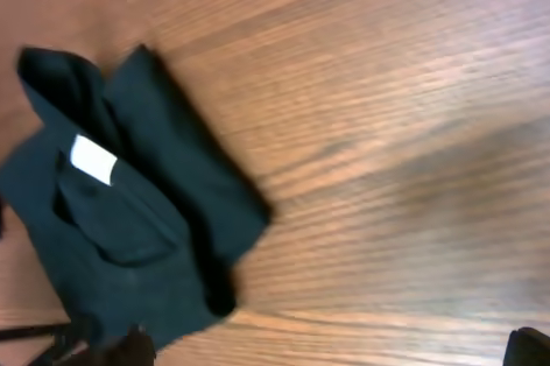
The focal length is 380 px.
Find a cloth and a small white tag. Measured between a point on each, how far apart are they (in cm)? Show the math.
Cloth: pixel (141, 239), depth ≈ 27.6 cm
Small white tag: pixel (92, 159), depth ≈ 26.2 cm
Gap across the image ≈ 6.4 cm
Depth gap = 27.6 − 26.2 = 1.4 cm
Distance = √(gap across the image² + depth gap²) = √(6.4² + 1.4²) = 6.6 cm
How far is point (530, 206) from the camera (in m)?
0.210
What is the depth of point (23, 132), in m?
0.369
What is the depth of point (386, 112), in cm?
23.0
